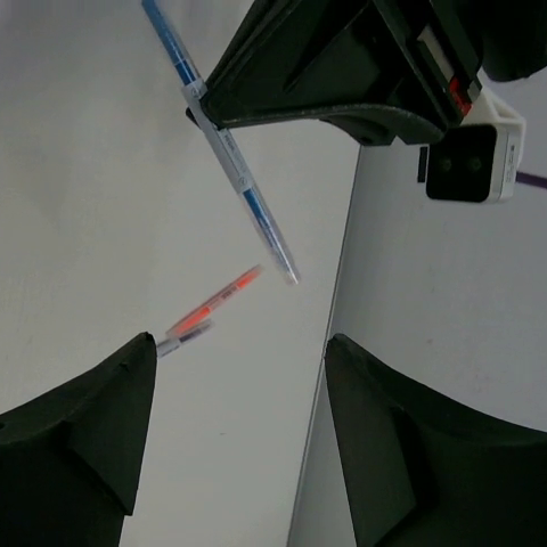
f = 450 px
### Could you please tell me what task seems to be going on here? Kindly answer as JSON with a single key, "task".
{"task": "picking up or handling pens with robot grippers"}

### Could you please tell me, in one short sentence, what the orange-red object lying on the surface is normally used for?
It looks like a pen or marker, which is normally used for writing or marking.

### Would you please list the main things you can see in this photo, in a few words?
Pens, black grippers, a white camera-like device, pale surface.

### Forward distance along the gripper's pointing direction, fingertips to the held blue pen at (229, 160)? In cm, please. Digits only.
7.9

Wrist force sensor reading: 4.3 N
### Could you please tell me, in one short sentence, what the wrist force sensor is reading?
The wrist force sensor is reading 4.3 N.

